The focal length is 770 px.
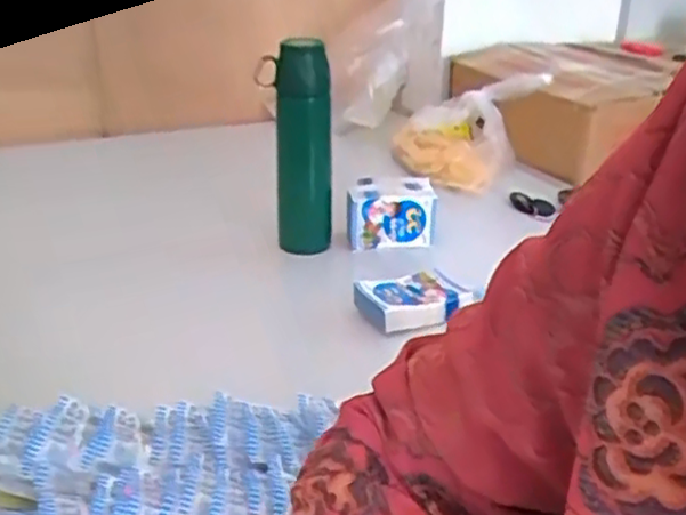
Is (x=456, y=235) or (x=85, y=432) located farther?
(x=456, y=235)

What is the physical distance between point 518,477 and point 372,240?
72.8 centimetres

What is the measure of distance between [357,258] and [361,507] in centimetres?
69.8

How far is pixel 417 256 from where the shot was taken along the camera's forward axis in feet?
3.482

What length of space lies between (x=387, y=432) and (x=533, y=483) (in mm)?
77

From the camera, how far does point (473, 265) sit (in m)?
1.155

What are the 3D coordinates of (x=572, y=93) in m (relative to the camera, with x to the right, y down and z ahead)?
(0.379, -0.271, 1.279)

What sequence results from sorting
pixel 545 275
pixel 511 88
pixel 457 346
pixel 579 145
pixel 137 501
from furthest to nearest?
pixel 511 88, pixel 579 145, pixel 137 501, pixel 457 346, pixel 545 275

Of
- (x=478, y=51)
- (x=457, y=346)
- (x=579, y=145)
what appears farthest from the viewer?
(x=478, y=51)

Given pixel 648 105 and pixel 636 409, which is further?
pixel 648 105

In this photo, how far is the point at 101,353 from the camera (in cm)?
142.7

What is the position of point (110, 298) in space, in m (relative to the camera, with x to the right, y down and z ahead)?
(-0.403, 0.071, 1.331)

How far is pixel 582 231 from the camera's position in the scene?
0.285 metres

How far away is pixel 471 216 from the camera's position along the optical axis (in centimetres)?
116.1

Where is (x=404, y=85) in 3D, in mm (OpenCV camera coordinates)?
(133, -371, 1664)

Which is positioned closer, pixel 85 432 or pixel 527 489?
pixel 527 489

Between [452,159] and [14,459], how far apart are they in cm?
90.1

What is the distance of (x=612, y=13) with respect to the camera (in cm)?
171.0

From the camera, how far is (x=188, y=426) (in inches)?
22.77

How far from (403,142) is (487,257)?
387 millimetres

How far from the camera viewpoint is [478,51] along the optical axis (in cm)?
158.4

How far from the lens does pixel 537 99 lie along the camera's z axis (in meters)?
1.350

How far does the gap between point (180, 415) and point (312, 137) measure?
505 millimetres
